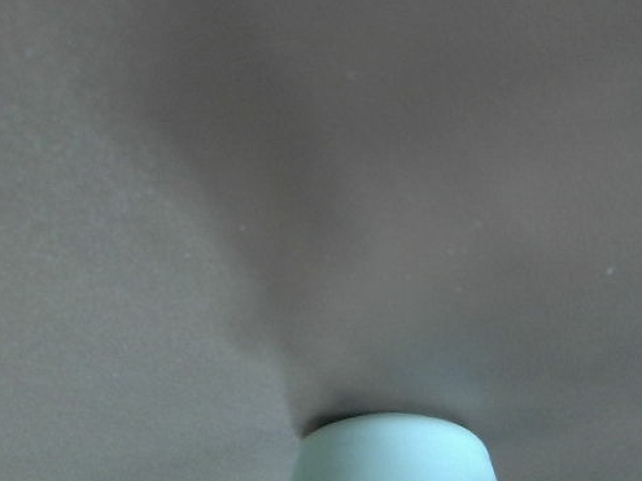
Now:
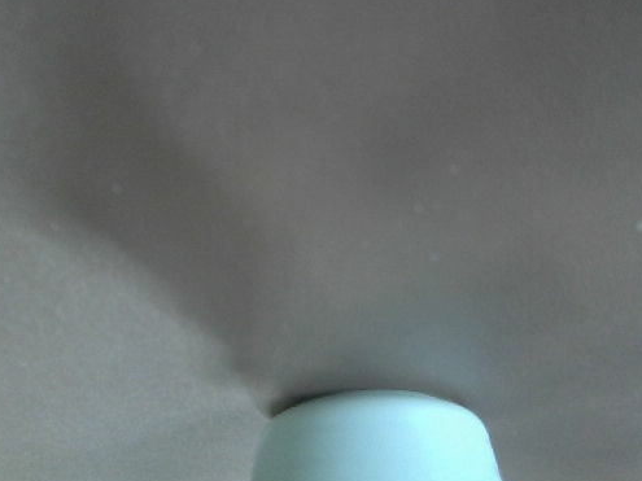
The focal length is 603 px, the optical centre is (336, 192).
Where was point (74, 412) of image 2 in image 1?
[132, 427]
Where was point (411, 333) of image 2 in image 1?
[425, 356]
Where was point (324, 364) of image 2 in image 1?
[352, 384]
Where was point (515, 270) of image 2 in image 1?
[507, 302]
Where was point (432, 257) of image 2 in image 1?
[445, 289]
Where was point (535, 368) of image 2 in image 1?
[524, 395]
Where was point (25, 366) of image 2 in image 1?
[108, 377]
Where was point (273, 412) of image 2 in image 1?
[304, 433]
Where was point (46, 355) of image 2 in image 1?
[128, 367]
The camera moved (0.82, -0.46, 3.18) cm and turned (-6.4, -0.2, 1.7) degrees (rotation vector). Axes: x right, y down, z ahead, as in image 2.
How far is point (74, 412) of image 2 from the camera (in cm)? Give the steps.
In image 1: (132, 427)
Lens distortion: small
Without the rotation = (132, 427) rotated by (6.4, 0.2, -1.7) degrees = (148, 358)
Disparity in x = 148 − 74 = 74 px
Pixels from centre = 148 − 336 = -188 px
Depth = (focal length × move right − pixels from centre × move ahead) / disparity = (603 × 0.82 − (-188) × 3.18) / 74 = (494.46 − (-597.84)) / 74 = 1092.3 / 74 = 14.8 cm
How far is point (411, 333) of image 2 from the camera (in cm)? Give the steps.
In image 1: (425, 356)
Lens distortion: small
Without the rotation = (425, 356) rotated by (6.4, 0.2, -1.7) degrees = (429, 283)
Disparity in y = 283 − 333 = -50 px
Pixels from centre = 283 − 192 = 91 px
Depth = (focal length × move down − pixels from centre × move ahead) / disparity = (603 × (-0.46) − 91 × 3.18) / (-50) = (-277.38 − 289.38) / (-50) = -566.76 / (-50) = 11.3 cm
